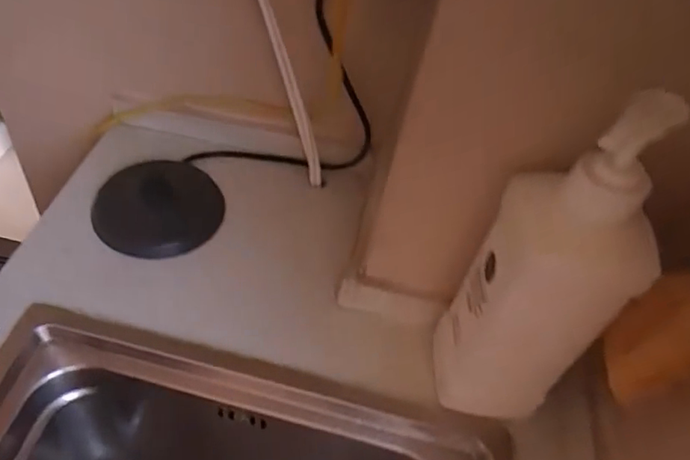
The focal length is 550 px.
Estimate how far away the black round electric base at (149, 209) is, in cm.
59.8
